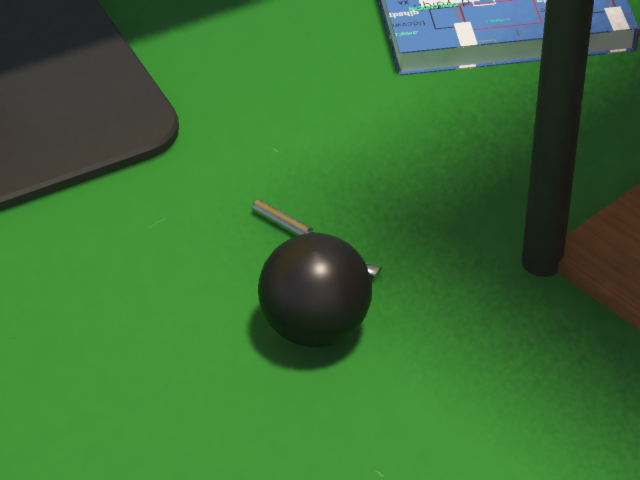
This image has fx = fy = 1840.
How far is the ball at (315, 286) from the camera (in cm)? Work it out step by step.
Physical size ≈ 5.5 cm
Endpoints: (315, 233), (315, 346)
Size in the image = 346 - 233 = 113 px
Distance from the camera = focal length × physical size / size in the image = 1840 × 5.5 / 113 = 89.6 cm
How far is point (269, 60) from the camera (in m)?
1.08
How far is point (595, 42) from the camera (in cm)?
108.0
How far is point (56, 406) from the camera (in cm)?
89.9
